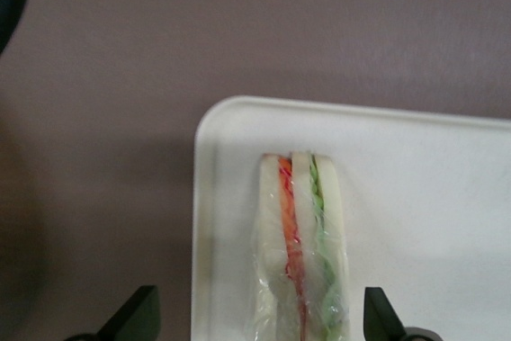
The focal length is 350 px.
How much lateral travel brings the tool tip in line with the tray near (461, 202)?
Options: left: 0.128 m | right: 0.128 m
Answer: right: 0.128 m
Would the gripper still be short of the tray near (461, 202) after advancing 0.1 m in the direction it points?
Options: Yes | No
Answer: No
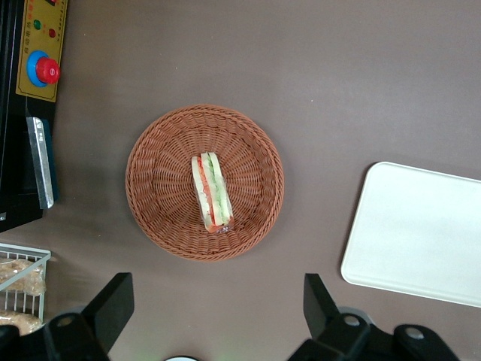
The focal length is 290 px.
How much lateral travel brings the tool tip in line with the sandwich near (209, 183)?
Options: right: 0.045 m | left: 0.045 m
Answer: left: 0.045 m
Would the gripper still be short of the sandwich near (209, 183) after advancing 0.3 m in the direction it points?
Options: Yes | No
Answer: Yes
